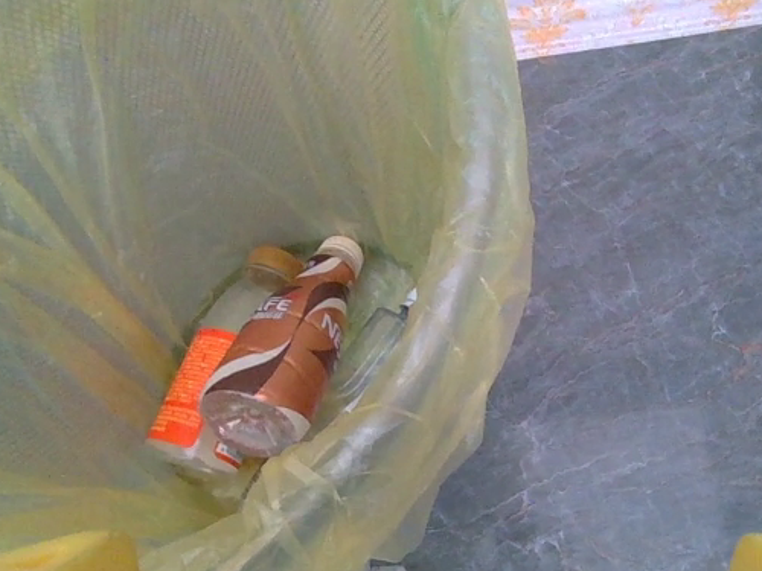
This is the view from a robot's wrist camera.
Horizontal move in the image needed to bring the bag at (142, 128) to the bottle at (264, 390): right.
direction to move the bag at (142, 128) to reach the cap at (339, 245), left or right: right
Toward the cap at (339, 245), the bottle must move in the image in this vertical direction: up.
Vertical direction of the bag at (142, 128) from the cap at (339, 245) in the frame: up
